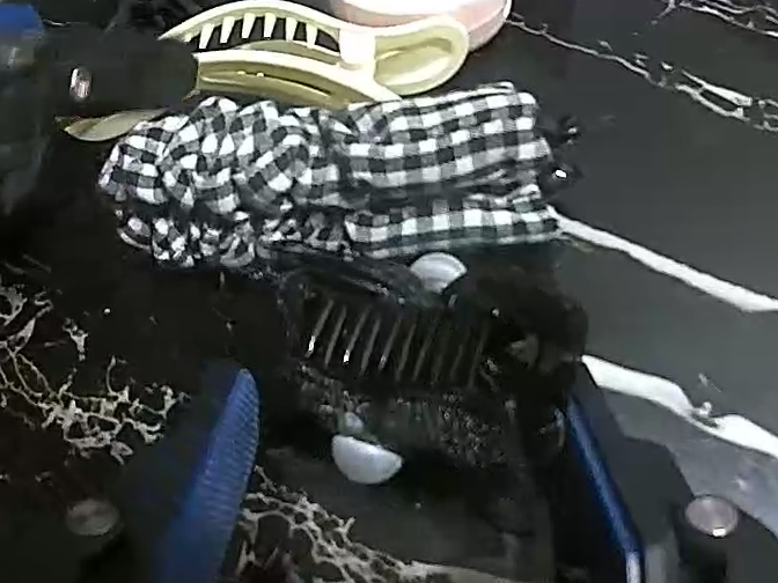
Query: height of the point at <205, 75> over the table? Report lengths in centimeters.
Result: 2 cm
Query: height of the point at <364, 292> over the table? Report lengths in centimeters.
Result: 2 cm
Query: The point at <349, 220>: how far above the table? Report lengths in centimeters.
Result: 2 cm
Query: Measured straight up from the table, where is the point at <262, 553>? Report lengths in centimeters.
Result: 0 cm
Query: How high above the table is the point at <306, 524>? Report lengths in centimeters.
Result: 0 cm
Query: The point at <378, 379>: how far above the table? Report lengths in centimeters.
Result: 2 cm
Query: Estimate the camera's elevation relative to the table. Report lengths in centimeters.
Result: 13 cm
